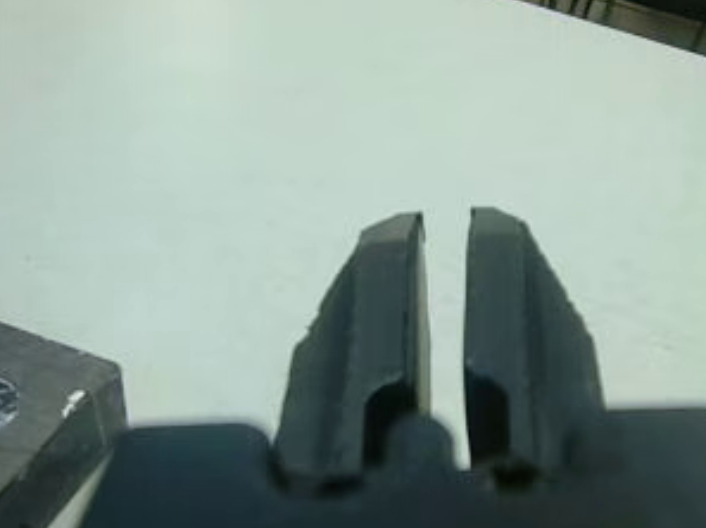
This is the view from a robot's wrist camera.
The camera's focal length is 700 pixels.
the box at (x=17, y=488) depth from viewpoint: 18 centimetres
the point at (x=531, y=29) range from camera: 55 centimetres
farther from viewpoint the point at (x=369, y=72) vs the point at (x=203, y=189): the point at (x=369, y=72)
